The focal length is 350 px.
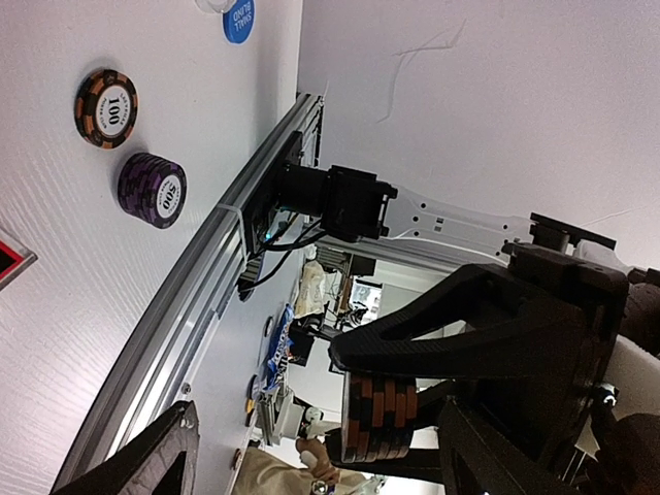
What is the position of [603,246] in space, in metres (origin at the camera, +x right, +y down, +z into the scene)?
(0.351, 0.006, 0.337)

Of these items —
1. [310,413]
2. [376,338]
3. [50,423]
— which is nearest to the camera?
[376,338]

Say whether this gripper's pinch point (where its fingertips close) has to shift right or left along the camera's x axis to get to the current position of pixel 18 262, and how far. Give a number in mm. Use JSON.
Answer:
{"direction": "left", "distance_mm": 125}

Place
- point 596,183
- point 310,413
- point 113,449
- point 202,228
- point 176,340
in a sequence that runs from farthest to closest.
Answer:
point 310,413 > point 596,183 > point 202,228 > point 176,340 > point 113,449

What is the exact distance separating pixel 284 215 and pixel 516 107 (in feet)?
1.321

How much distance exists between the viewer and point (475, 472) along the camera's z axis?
66 millimetres

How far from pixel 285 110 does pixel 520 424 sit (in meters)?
0.456

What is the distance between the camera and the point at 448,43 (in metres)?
0.433

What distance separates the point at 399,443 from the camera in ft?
0.308

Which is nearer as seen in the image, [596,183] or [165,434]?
[165,434]

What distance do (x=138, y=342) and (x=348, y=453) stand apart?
19.7 cm

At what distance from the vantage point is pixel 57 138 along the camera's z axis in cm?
12.4

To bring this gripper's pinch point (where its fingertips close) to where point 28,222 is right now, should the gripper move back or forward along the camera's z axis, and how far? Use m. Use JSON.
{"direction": "forward", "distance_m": 0.025}

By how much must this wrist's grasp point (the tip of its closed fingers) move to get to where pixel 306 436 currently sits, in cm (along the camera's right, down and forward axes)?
(-3.9, 52.8, 84.6)

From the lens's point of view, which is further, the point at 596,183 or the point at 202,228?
the point at 596,183

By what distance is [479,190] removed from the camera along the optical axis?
596 mm

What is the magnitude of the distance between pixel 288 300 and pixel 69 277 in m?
0.644

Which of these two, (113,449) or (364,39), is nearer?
(113,449)

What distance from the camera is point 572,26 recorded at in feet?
1.142

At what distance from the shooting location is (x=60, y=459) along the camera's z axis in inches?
5.71

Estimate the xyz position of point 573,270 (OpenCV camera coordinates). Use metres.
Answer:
(0.093, 0.011, 0.106)

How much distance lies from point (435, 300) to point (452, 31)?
46.2 centimetres

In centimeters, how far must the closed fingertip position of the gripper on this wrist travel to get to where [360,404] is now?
1.3

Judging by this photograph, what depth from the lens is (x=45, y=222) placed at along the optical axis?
12.9 centimetres

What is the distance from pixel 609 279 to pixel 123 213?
0.241 m

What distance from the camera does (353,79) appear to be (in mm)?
513

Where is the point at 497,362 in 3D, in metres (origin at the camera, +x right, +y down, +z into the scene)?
(0.053, 0.036, 0.092)
